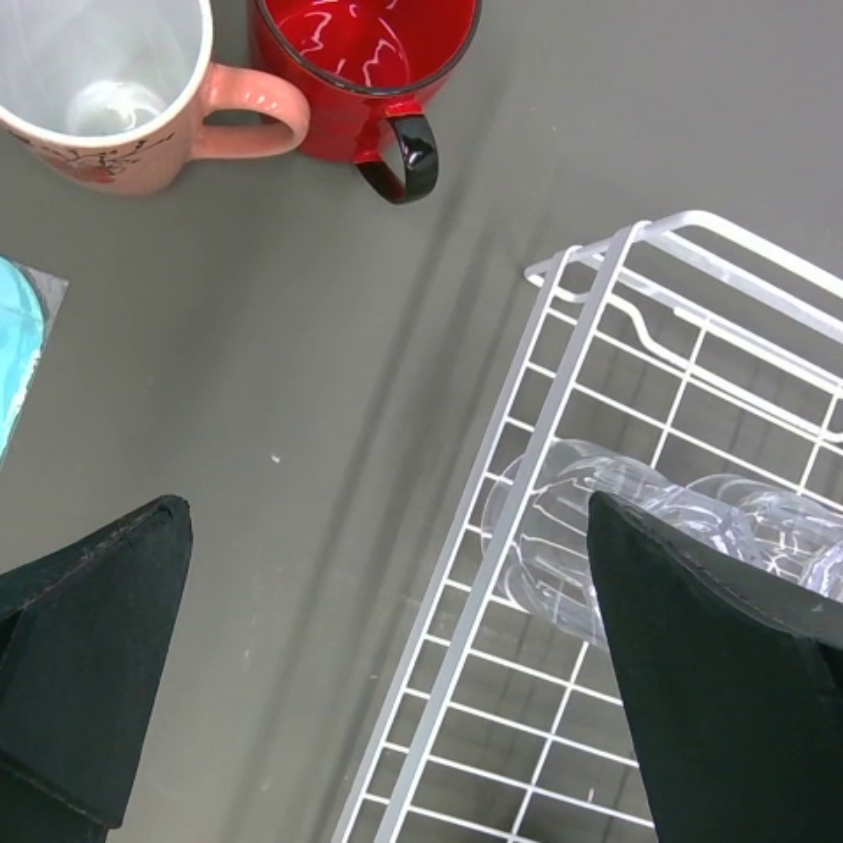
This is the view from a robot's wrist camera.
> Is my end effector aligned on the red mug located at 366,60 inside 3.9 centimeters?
Yes
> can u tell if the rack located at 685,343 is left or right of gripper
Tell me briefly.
The rack located at 685,343 lies to the gripper's right.
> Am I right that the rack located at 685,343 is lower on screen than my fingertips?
No.
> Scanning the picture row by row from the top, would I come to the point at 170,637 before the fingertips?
No.
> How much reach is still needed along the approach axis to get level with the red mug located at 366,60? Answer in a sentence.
In the gripper's forward direction, the gap from the tips to the red mug located at 366,60 measures 262 millimeters.
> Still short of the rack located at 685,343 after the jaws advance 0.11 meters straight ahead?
Yes
